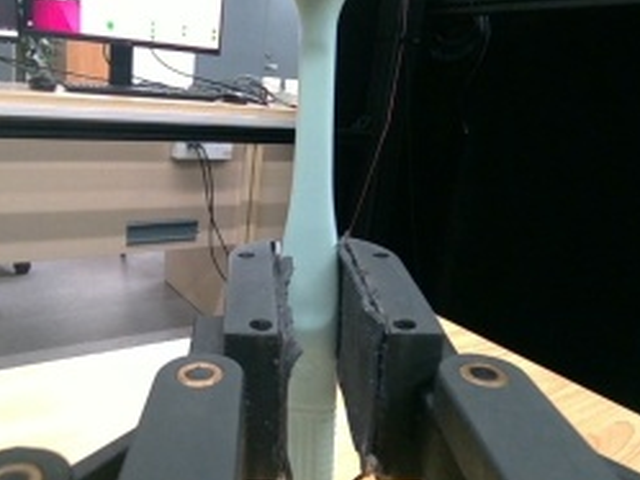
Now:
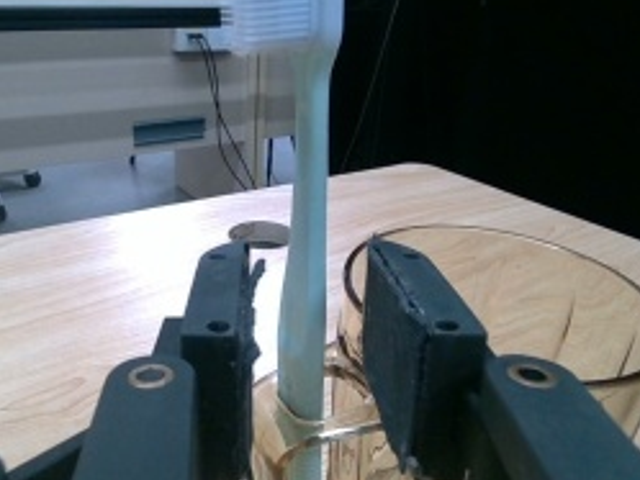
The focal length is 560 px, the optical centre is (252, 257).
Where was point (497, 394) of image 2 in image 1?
on the gripper
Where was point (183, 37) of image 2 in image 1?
[182, 145]
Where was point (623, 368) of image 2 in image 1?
out of view
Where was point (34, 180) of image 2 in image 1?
[24, 268]
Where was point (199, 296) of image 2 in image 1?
on the gripper
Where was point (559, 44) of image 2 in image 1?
[536, 176]
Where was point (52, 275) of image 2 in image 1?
[38, 425]
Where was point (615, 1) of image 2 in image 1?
[587, 142]
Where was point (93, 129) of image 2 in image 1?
[88, 227]
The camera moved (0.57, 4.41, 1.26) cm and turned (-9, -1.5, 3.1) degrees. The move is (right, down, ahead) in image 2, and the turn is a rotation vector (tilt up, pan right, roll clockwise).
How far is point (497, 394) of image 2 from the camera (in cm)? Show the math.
In image 1: it moves with the camera, so can't triangulate
Depth ≈ 6.9 cm
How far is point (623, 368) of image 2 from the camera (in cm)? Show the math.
In image 1: out of view, so can't triangulate
Depth ≈ 14.3 cm
